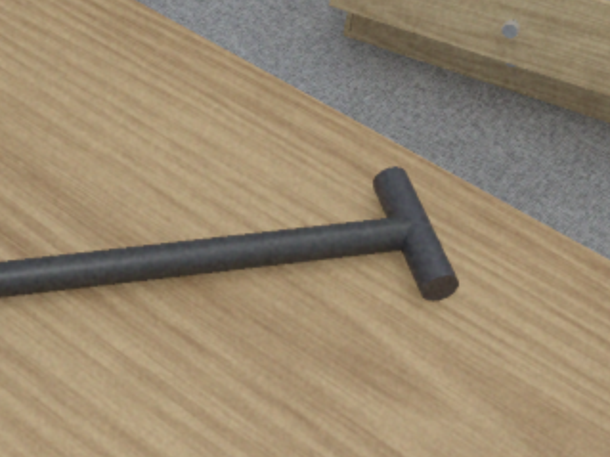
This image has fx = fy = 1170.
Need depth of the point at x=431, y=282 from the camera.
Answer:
Approx. 32.1 inches
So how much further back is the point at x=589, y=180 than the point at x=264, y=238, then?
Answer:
Approx. 48.6 inches
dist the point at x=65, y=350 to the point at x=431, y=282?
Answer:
Approx. 9.9 inches
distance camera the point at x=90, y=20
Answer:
Approx. 39.9 inches
